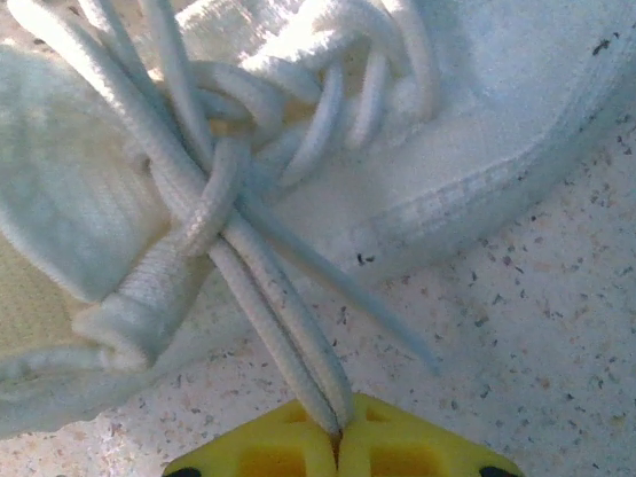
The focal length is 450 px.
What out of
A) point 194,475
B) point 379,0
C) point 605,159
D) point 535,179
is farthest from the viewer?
point 605,159

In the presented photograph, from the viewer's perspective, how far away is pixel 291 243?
92 millimetres

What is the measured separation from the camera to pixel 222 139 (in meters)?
0.08

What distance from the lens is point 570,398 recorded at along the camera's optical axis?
13.8cm

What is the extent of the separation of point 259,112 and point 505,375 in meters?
0.11

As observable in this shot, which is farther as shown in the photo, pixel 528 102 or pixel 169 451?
pixel 169 451

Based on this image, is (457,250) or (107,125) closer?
(107,125)

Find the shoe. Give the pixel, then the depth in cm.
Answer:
(515, 110), 11.2 cm

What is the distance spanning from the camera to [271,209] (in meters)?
0.11

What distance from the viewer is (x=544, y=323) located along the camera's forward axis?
0.456ft

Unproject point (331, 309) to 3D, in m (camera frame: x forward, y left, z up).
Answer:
(0.141, -0.004, -0.022)

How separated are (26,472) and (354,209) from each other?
0.13 m

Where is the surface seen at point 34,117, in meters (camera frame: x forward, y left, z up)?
(0.075, 0.047, 0.020)

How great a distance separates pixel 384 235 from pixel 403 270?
2.3 centimetres

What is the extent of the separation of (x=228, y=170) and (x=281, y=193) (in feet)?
0.10

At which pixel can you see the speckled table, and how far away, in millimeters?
(605, 351), 138 millimeters

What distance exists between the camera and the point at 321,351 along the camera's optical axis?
3.01 inches

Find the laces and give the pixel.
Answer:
(250, 260)

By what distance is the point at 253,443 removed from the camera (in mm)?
71

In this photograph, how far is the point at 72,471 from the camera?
0.14 meters
